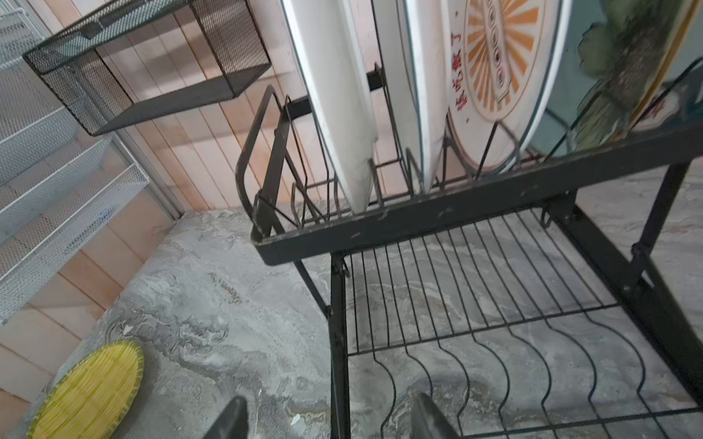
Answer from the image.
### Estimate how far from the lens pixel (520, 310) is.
Approx. 14.2in

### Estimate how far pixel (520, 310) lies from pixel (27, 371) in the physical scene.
Approx. 32.0in

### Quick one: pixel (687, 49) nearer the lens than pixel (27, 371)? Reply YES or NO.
YES

